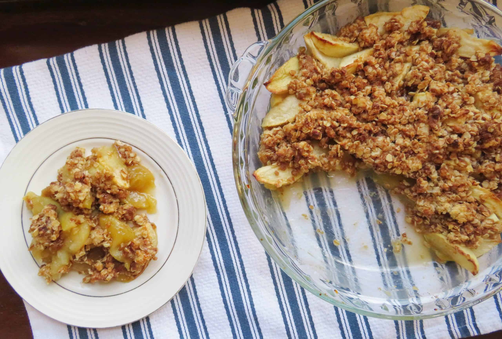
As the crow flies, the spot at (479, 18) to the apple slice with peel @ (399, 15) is 7 cm.
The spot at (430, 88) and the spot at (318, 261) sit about 18 cm from each other.
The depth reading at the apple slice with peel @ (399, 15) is 38 cm.
